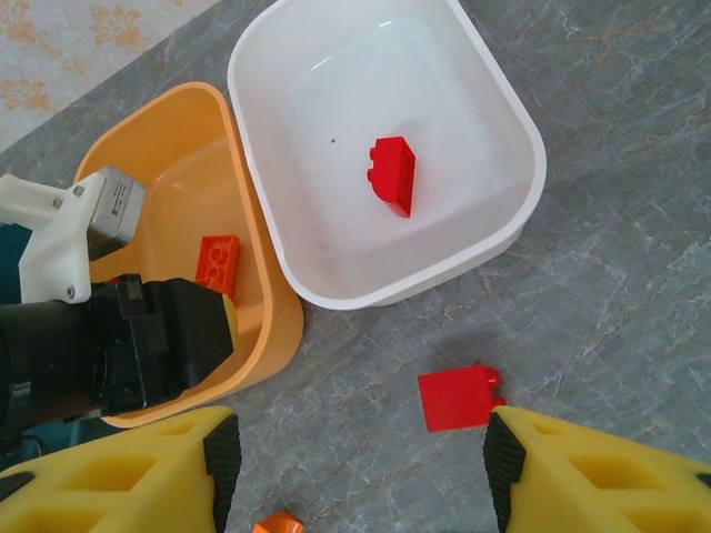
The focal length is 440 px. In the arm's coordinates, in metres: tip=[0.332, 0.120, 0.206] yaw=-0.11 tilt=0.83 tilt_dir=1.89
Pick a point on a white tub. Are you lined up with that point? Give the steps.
White tub: at (506, 228)
Spot straight below the gripper: (482, 402)
Error right in the picture ≈ 0.023 m
Error up in the picture ≈ 0.086 m
Picture right, in the arm's axes = (cos(yaw), sin(yaw)) = (cos(-0.11), sin(-0.11)) = (0.994, -0.110)
Picture up, in the arm's axes = (-sin(yaw), cos(yaw)) = (0.110, 0.994)
Move = error right * picture right + error up * picture up = 0.023 * (0.994, -0.110) + 0.086 * (0.110, 0.994) = (0.032, 0.083) m
Target = tip + move = (0.332, 0.120) + (0.032, 0.083) = (0.364, 0.203) m
Distance to move = sqrt(0.032^2 + 0.083^2) = 0.089 m
Lined up (within 0.02 m)? 0.089 >= 0.02, so no
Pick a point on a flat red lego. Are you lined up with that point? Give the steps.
Flat red lego: at (459, 398)
Spot straight below the gripper: (482, 402)
Error right in the picture ≈ -0.012 m
Error up in the picture ≈ 0.003 m
Picture right, in the arm's axes = (cos(yaw), sin(yaw)) = (cos(-0.11), sin(-0.11)) = (0.994, -0.110)
Picture up, in the arm's axes = (-sin(yaw), cos(yaw)) = (0.110, 0.994)
Move = error right * picture right + error up * picture up = -0.012 * (0.994, -0.110) + 0.003 * (0.110, 0.994) = (-0.012, 0.004) m
Target = tip + move = (0.332, 0.120) + (-0.012, 0.004) = (0.320, 0.124) m
Distance to move = sqrt((-0.012)^2 + 0.004^2) = 0.013 m
Lined up (within 0.02 m)? 0.013 < 0.02, so yes
